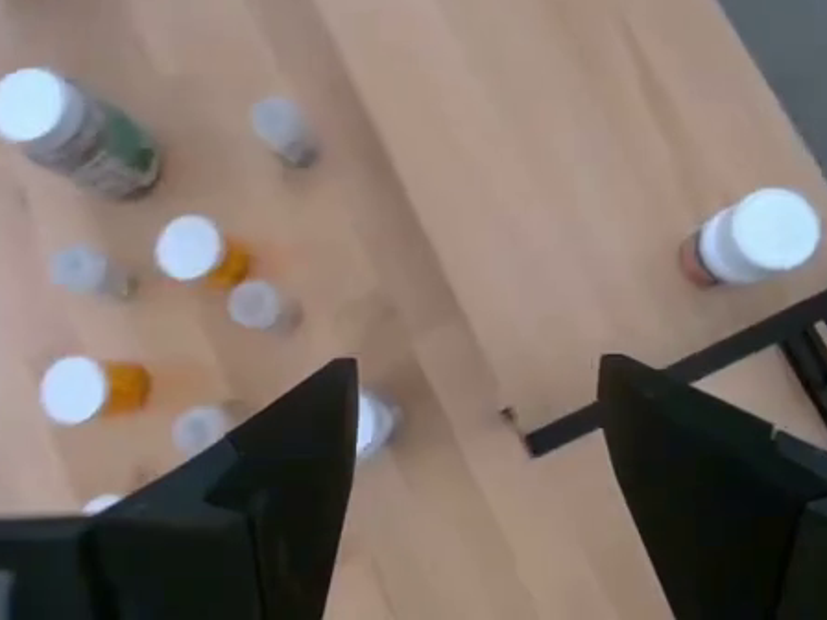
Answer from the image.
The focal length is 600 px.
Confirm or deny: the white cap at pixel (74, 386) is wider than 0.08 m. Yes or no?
no

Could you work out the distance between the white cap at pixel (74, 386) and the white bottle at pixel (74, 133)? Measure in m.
roughly 0.165 m

